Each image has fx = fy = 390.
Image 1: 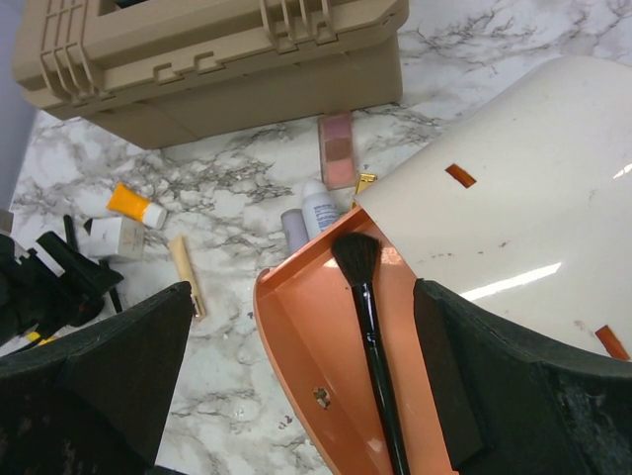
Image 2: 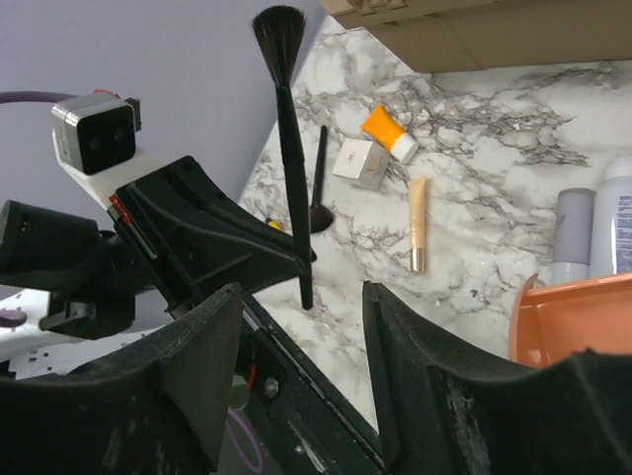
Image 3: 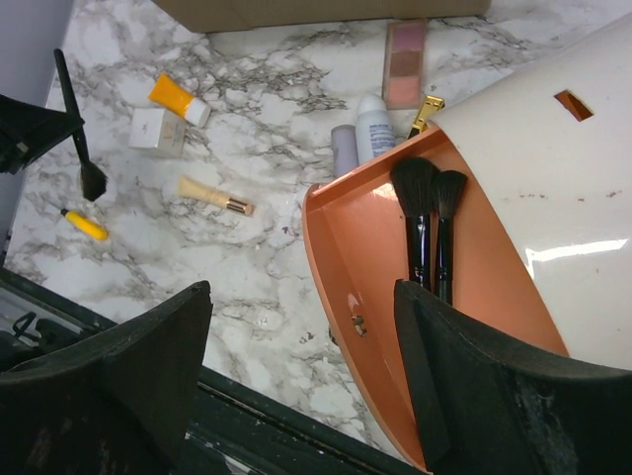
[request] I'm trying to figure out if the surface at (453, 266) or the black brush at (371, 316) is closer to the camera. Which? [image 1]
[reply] The surface at (453, 266).
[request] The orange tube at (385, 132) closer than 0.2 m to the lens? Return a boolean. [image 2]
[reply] False
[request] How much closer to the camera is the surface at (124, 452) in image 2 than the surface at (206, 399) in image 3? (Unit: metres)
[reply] 0.458 m.
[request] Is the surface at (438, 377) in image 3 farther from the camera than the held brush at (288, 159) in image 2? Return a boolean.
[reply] False
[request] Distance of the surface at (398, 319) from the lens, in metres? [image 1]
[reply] 0.277 m.
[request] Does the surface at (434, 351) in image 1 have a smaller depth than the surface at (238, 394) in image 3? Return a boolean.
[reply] True
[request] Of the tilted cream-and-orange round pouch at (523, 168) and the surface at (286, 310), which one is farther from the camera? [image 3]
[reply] The surface at (286, 310).
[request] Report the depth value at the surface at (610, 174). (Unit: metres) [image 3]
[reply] 0.169 m.
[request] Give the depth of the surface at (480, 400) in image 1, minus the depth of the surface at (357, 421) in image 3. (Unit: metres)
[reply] -0.357 m.
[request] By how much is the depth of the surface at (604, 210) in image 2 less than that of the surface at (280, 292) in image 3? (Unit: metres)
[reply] 0.161 m.
